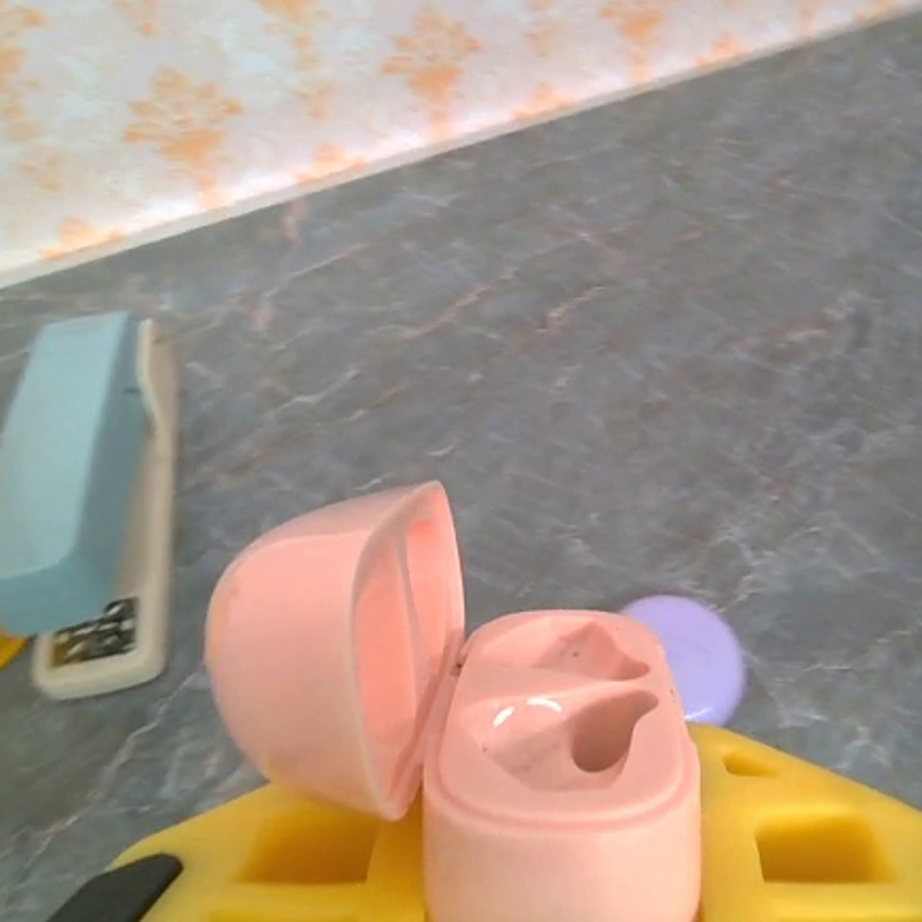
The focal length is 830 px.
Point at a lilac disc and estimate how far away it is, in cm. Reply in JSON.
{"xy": [703, 652], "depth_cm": 26.6}
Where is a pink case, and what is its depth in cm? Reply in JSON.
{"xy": [545, 737], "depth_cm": 6.8}
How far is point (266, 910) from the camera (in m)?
0.056
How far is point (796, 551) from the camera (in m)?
0.313
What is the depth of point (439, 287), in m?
0.406
